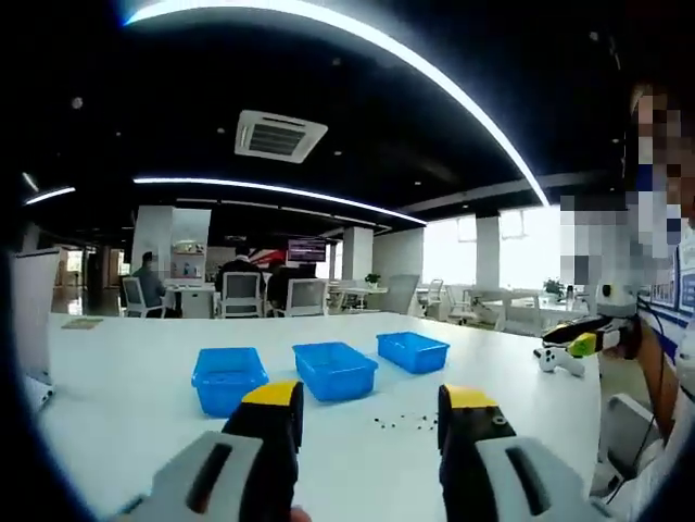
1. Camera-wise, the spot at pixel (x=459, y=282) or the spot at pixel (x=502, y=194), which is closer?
The spot at pixel (x=502, y=194)
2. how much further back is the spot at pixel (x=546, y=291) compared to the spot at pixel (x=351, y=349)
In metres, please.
About 1.95 m
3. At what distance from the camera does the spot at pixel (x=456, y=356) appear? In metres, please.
About 0.60 m
